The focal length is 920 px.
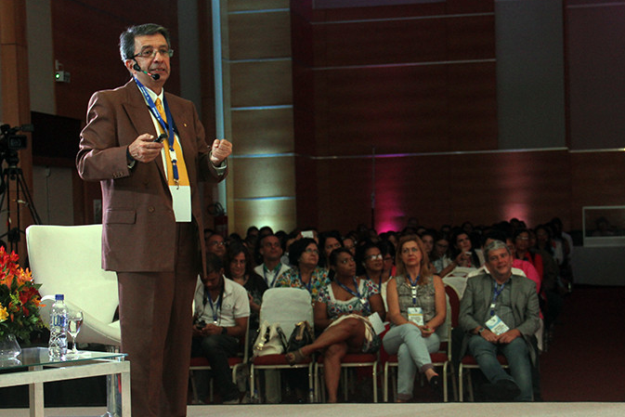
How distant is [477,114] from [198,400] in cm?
982

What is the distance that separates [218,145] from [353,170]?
38.8 feet

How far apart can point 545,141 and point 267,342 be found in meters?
9.79

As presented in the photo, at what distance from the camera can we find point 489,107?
14.6 meters

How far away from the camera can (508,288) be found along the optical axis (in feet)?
17.9

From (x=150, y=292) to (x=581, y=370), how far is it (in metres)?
4.90

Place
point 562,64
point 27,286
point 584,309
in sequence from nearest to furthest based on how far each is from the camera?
point 27,286, point 584,309, point 562,64

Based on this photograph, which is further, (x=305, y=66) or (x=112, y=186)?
(x=305, y=66)

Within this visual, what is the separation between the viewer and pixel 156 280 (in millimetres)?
3366

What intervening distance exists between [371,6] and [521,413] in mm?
11776

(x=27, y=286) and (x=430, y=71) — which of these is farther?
(x=430, y=71)

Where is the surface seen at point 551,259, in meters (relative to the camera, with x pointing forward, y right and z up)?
(9.50, 2.48, -0.53)

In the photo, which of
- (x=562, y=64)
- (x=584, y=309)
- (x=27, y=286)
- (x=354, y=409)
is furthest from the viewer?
(x=562, y=64)

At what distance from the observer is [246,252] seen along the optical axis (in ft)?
21.8

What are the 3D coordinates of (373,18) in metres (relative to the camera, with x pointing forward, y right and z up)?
(15.01, 0.99, 3.08)

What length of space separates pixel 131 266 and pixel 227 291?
8.84 feet

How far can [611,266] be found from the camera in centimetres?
1463

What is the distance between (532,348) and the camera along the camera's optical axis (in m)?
5.30

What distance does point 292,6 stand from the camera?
14.0 meters

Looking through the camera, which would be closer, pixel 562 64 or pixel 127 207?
pixel 127 207

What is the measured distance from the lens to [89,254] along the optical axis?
498 centimetres

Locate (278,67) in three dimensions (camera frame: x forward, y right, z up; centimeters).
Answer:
(1387, -51, 210)

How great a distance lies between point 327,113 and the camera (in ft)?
50.1
